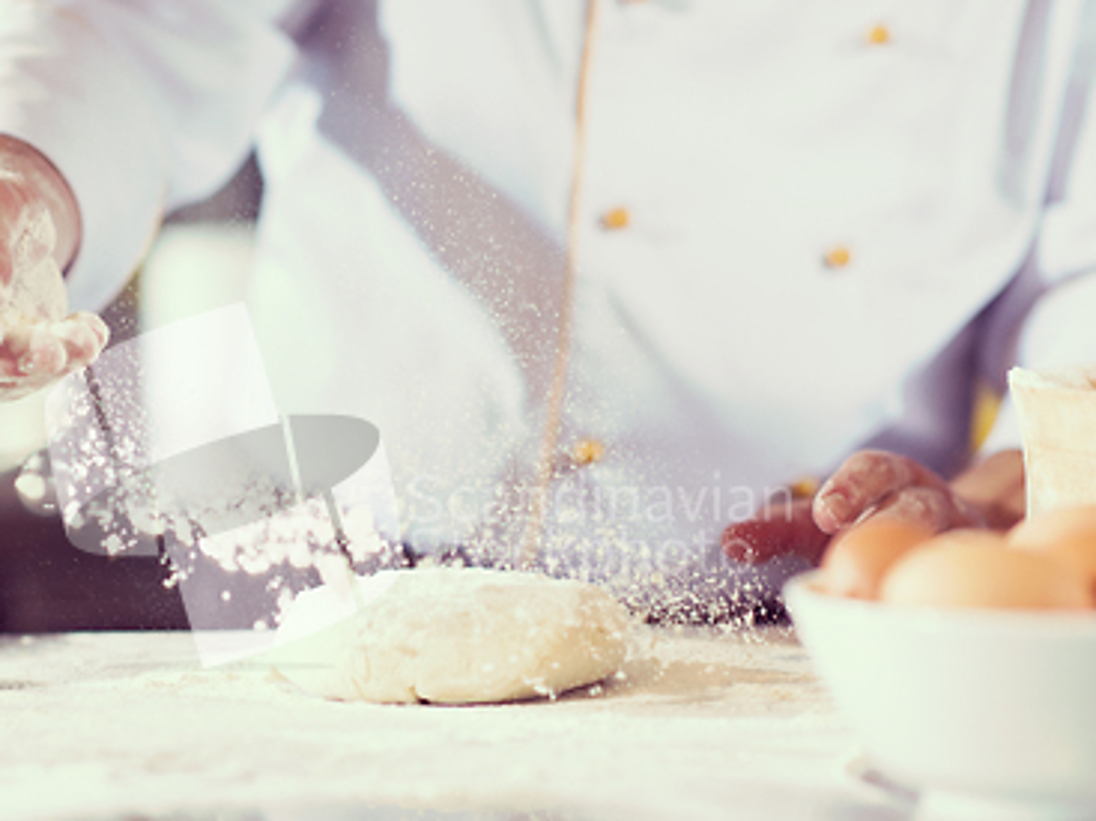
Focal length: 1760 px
longest dimension the brown egg @ (984, 577)
(Unit: centimetres) Tell me briefly. Answer: Approximately 5.5 cm.
Which is the more distant of the raw dough and the brown egg @ (984, 577)? Tell me briefly. Answer: The raw dough, I'd say.
What is the longest measurement of the raw dough in centimetres? Answer in a sentence. Answer: I'd guess 14.4 cm.
